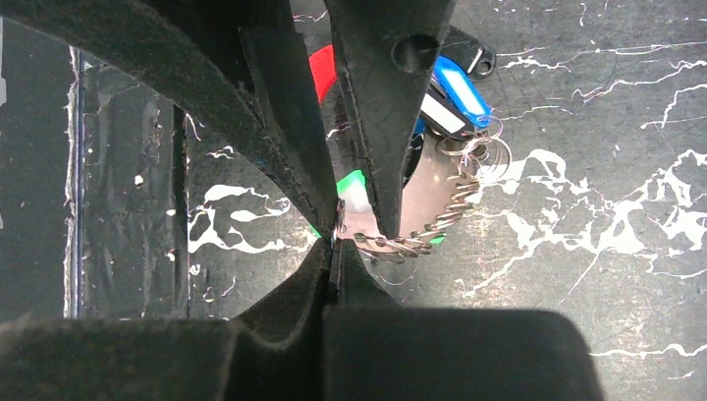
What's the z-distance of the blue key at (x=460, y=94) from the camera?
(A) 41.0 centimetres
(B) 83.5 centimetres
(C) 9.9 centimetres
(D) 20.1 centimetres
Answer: (D) 20.1 centimetres
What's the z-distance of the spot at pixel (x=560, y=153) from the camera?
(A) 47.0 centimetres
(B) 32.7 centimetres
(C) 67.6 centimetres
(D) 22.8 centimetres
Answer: (D) 22.8 centimetres
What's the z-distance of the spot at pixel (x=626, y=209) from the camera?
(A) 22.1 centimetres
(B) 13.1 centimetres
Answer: (A) 22.1 centimetres
